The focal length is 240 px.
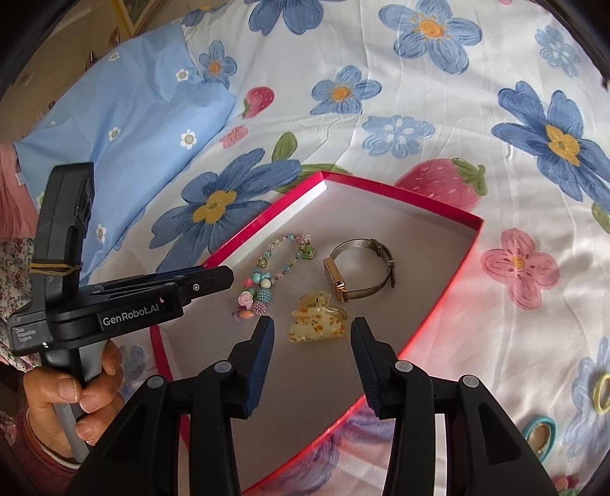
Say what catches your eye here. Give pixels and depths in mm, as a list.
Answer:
- box (442,298): 130 mm
- floral sheet (381,95): 331 mm

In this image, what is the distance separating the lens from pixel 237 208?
32.2cm

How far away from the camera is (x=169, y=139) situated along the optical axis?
44.6cm

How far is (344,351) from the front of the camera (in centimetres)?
15.8

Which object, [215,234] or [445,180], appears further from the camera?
[215,234]

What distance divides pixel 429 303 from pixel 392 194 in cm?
12.4

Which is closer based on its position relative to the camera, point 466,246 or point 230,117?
point 466,246

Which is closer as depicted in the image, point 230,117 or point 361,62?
point 361,62

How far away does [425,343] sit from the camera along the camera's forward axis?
143 mm

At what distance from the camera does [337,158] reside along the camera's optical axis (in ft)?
1.076

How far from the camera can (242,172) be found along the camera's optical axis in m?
0.382

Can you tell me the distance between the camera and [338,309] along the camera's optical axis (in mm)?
173

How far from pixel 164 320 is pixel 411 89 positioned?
0.468 metres

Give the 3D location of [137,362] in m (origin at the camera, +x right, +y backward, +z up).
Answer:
(-0.192, -0.192, -0.112)

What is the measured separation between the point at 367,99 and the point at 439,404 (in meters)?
0.448

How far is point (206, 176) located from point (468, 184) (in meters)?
0.452

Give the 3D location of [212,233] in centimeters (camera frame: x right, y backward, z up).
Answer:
(-13.7, -31.1, 3.9)

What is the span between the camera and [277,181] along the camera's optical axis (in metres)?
0.330
